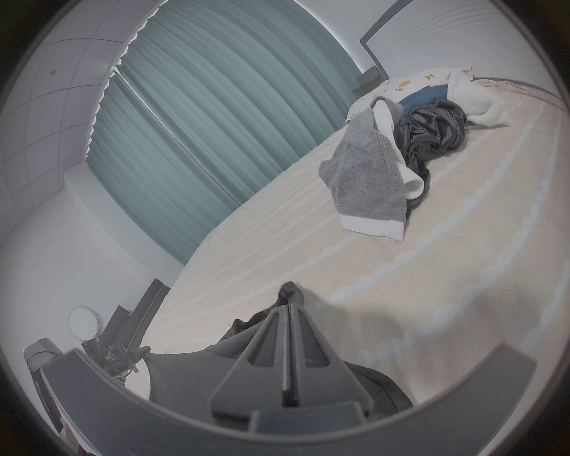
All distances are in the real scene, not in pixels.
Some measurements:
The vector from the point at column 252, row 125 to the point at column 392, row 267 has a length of 148.7 centimetres.
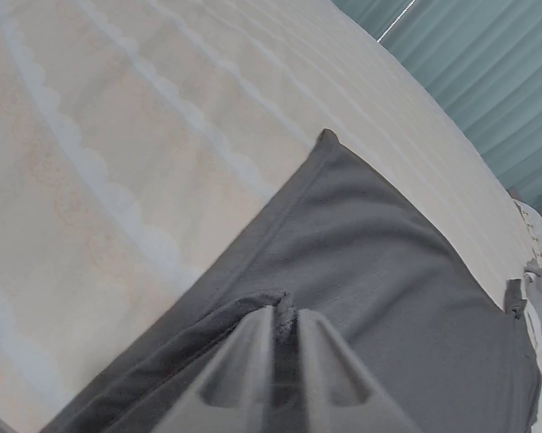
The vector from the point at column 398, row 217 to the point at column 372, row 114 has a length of 20.4 centimetres.
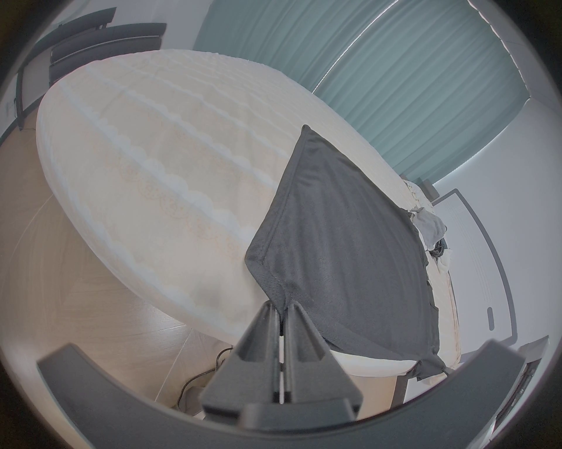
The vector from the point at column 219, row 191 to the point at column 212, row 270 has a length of 7.5 centimetres.
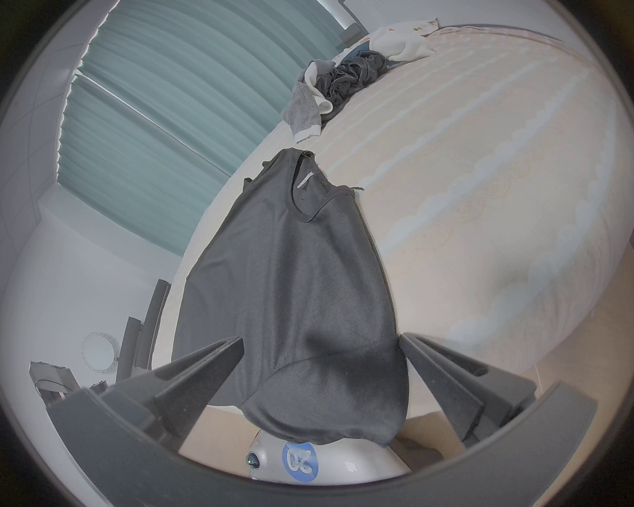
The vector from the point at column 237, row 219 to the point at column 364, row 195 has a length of 35.3 centimetres.
